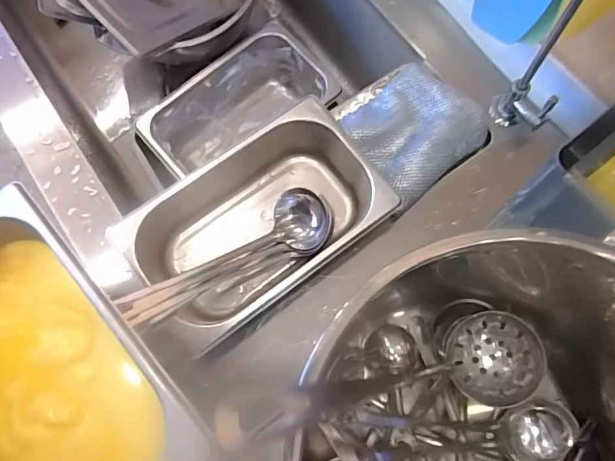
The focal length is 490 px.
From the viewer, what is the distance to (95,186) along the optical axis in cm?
54.9

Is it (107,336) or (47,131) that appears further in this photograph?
(47,131)

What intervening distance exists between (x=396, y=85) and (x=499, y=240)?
320 millimetres

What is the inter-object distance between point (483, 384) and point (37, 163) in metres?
0.521

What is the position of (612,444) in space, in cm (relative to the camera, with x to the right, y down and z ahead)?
(25.8, 18.2, 41.7)

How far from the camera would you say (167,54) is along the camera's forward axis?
725 millimetres

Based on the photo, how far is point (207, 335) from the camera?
1.493 feet

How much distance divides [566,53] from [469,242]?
30.7 centimetres

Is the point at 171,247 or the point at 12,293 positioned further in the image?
the point at 171,247

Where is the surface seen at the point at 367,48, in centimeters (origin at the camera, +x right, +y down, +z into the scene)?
(8.7, -26.7, 72.0)

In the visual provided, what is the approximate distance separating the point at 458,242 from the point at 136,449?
0.827 feet

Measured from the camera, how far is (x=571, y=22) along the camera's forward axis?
1.329 ft

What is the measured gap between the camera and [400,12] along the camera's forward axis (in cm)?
59.5

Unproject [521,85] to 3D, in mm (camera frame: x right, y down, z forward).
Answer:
(216, -146, 494)

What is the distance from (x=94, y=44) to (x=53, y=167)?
0.475 metres

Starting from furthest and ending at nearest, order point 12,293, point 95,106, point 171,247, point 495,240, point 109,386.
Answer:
point 95,106, point 171,247, point 12,293, point 109,386, point 495,240

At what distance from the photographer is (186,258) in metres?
0.543

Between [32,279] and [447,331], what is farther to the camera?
[447,331]

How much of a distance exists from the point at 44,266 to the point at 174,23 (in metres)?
0.454

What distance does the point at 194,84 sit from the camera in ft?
2.290

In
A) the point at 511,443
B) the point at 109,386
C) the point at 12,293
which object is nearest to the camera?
the point at 109,386

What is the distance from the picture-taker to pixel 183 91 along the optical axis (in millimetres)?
697

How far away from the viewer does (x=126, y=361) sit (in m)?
0.349
